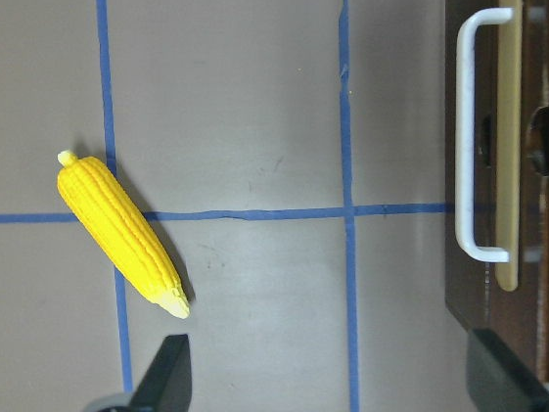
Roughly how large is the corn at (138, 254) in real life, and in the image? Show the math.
Actual span ~ 20.2 cm
Edges: (61, 152), (185, 317)
Apparent span = sqrt((185 - 61)**2 + (317 - 152)**2) = 206 px
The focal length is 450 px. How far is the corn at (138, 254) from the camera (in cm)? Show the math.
Depth = focal length * actual span / apparent span = 450 * 20.2 / 206 = 44.1 cm
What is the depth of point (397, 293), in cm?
47.3
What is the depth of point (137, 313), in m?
0.482
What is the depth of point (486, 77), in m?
0.321
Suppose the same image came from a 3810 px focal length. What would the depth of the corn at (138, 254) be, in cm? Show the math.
Depth = focal length * actual span / apparent span = 3810 * 20.2 / 206 = 373.6 cm
